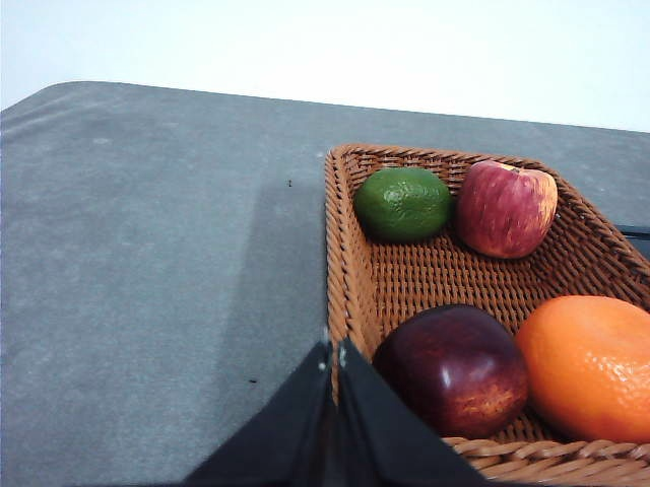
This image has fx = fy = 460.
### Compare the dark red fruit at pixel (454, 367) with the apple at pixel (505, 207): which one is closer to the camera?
The dark red fruit.

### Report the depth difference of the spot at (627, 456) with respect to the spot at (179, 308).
-13.2 cm.

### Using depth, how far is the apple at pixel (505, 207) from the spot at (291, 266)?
16.0 cm.

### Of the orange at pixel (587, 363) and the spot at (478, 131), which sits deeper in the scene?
The spot at (478, 131).

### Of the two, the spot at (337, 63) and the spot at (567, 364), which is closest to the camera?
The spot at (567, 364).

